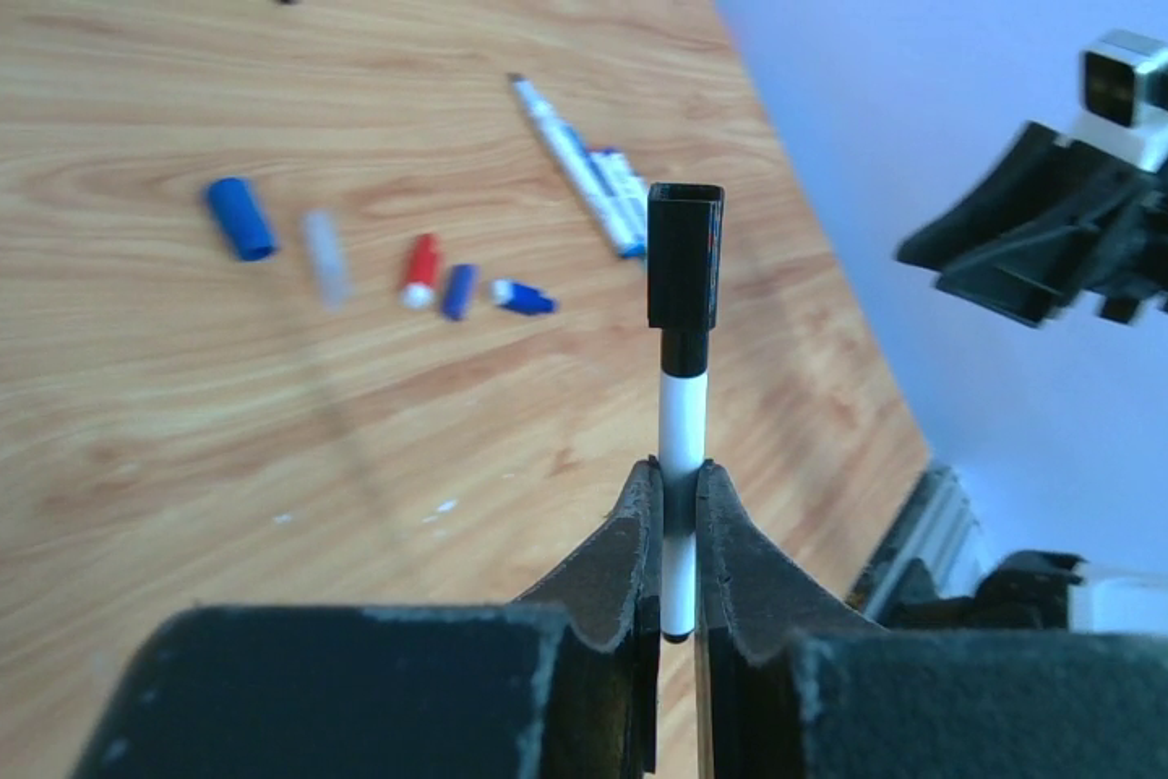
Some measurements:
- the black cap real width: 1.2 centimeters
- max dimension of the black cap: 2.4 centimeters
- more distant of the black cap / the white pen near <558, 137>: The white pen
